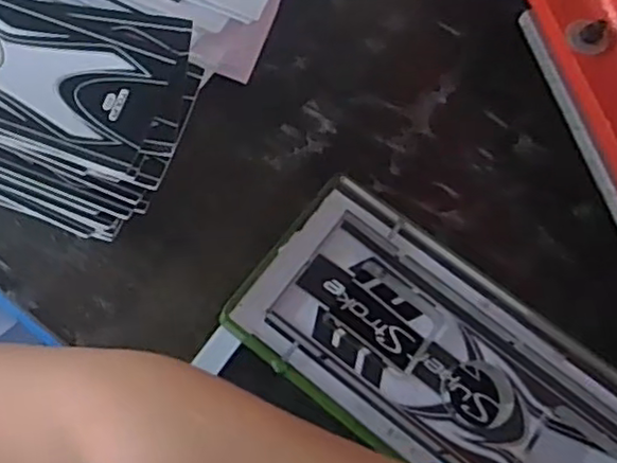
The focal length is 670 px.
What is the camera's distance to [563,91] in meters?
0.52

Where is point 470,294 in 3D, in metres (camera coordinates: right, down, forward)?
(0.101, 0.042, 0.477)

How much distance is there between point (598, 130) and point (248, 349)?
0.899 ft

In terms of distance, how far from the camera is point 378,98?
1.770ft

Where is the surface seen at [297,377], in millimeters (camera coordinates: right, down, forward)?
(-10, 93, 432)

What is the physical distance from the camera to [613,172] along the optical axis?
49.4 cm

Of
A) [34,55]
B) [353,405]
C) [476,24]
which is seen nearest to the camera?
[34,55]

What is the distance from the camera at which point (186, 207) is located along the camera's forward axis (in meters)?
0.47

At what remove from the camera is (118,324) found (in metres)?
0.42

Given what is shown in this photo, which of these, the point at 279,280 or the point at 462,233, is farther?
the point at 462,233

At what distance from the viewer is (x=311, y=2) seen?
556 millimetres

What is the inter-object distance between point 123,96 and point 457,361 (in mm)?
270

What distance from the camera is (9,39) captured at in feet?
1.22

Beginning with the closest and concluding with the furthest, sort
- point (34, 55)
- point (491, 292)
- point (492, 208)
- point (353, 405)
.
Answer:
point (34, 55), point (353, 405), point (491, 292), point (492, 208)

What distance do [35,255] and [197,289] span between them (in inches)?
4.40

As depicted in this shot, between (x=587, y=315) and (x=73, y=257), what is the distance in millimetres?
353

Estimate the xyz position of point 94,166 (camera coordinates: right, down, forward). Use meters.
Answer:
(-0.120, -0.037, 0.362)

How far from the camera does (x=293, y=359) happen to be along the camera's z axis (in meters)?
0.43

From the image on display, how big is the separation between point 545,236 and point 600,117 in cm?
8.8

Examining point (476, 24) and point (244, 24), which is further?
point (476, 24)

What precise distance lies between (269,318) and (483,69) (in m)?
0.27

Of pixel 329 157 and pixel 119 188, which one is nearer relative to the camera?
pixel 119 188

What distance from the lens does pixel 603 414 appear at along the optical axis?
1.544ft
